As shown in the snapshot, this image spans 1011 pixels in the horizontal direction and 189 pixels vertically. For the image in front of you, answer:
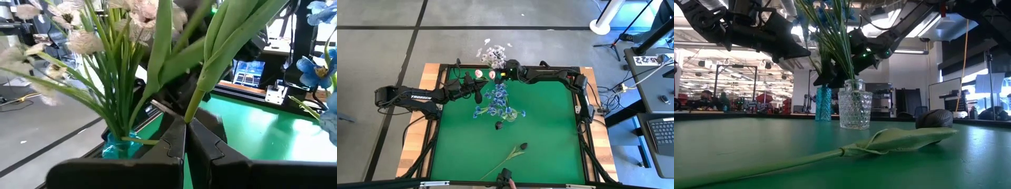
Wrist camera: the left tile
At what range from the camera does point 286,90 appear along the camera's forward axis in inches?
23.58

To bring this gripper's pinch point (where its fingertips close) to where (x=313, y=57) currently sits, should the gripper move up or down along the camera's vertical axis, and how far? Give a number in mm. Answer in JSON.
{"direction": "up", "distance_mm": 121}

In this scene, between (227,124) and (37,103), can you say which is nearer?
(227,124)

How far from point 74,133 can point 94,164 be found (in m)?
2.097

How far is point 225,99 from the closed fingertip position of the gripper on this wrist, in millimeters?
577

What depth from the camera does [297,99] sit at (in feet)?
1.762

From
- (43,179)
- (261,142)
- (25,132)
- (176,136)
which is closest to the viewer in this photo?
(176,136)

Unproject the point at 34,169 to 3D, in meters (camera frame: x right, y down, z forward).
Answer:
(-1.104, 0.597, 1.375)

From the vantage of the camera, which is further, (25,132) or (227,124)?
(25,132)

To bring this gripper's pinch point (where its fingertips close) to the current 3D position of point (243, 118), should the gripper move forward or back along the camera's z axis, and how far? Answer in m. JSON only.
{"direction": "forward", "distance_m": 0.418}

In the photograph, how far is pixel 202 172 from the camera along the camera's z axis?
0.224ft

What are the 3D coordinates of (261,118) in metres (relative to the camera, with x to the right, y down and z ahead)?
(0.288, 0.072, 0.532)

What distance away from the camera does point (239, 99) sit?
25.85 inches

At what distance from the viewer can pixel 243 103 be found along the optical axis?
62.8cm

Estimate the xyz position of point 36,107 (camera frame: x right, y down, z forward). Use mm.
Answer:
(-1816, 145, 2297)

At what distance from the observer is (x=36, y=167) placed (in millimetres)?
1397

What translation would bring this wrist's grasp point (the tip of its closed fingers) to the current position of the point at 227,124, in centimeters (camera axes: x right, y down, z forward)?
(15.7, 6.5, 38.9)

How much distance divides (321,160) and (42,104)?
2908 millimetres

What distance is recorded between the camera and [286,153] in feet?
1.292

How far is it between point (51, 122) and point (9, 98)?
997 mm

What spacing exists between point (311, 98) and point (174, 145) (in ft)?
2.137

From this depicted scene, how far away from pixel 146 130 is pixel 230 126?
0.789 ft

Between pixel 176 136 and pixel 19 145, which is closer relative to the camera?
pixel 176 136

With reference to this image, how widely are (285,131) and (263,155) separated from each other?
15.2 centimetres

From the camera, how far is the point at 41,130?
1.851m

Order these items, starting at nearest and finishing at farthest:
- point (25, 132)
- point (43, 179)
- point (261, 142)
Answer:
point (261, 142), point (43, 179), point (25, 132)

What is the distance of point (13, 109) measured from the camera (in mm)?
2214
